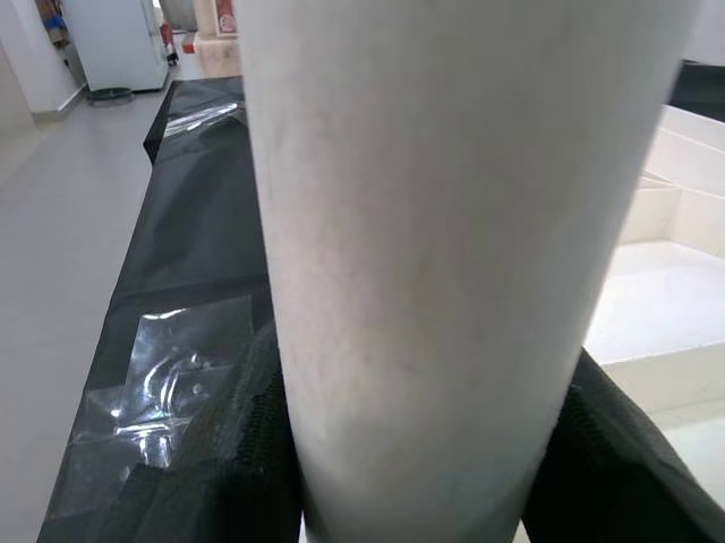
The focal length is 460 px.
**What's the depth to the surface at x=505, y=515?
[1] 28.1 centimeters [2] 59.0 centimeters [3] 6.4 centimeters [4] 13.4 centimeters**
3

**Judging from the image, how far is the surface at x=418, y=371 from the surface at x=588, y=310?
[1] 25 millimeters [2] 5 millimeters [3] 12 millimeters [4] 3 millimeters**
1

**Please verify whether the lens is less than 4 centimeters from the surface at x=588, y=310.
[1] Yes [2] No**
2

